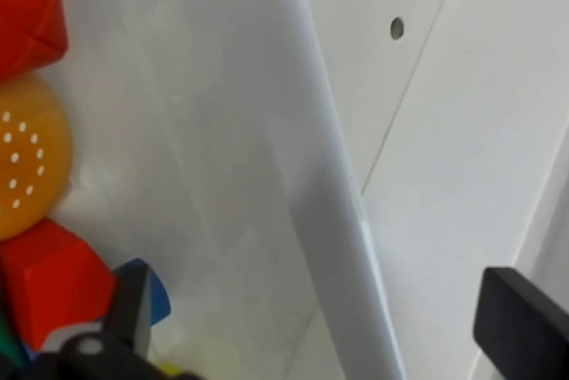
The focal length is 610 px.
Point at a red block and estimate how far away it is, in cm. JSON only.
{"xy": [56, 279], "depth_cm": 21.9}
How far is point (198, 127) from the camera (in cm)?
29.9
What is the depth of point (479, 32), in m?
0.380
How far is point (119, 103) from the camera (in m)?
0.270
